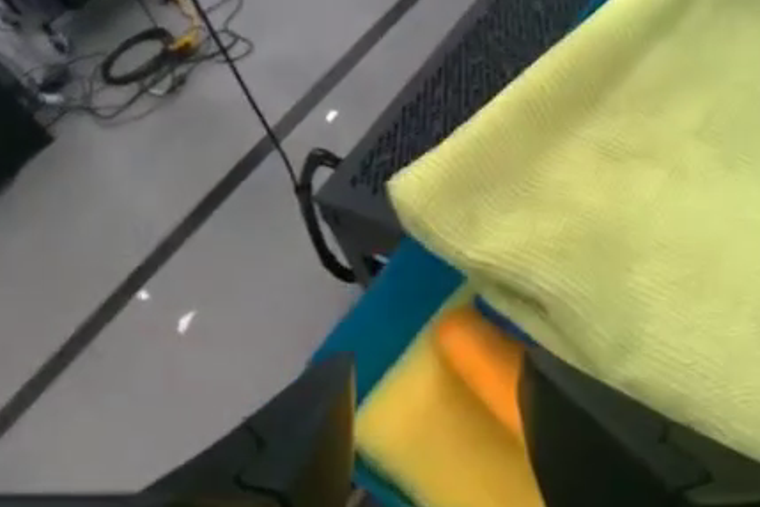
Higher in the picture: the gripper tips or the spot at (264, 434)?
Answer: the gripper tips
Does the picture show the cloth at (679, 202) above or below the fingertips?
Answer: above
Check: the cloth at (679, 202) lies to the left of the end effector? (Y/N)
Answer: N
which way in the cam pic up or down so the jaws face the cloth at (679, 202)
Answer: up
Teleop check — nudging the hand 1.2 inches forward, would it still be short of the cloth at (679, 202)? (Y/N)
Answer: Y
